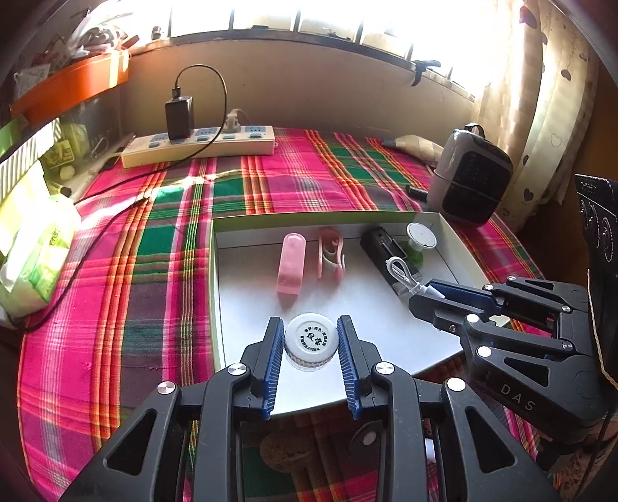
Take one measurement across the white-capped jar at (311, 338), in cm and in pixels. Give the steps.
Actual size ≈ 2.9 cm
Edge pixels: (311, 312), (311, 371)
Apparent size = 371 − 312 = 59 px
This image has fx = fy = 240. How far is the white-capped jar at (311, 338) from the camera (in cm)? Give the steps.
Depth = focal length × actual size ÷ apparent size = 240 × 2.9 ÷ 59 = 11.8 cm
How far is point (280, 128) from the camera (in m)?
0.41
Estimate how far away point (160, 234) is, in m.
0.20
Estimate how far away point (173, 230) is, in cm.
20.7
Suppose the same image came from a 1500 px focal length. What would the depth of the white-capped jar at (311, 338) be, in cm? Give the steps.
Depth = focal length × actual size ÷ apparent size = 1500 × 2.9 ÷ 59 = 73.7 cm
